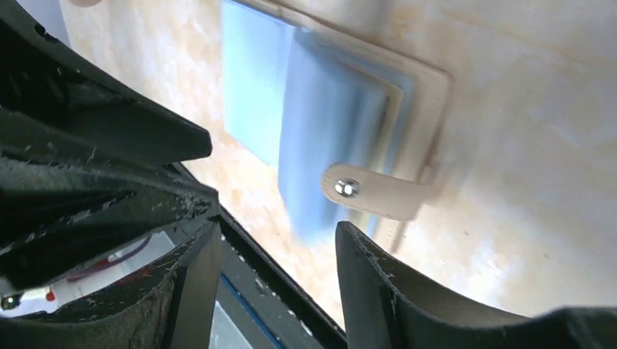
### I want to know how far the surface at (572,296) is from the camera. (Unit: centimeters)
14.6

### How much distance separates the camera from the surface at (578,82)? (Unit: centimeters)
12.2

### Could you estimate how far the surface at (384,261) is from the camera? (Unit: centimeters)
10.3

### Find the distance between the surface at (446,227) and the camera. (Unit: centimeters)
17.8

### Of the surface at (366,225) and the surface at (262,268), which sits deeper in the scene?
surface at (262,268)

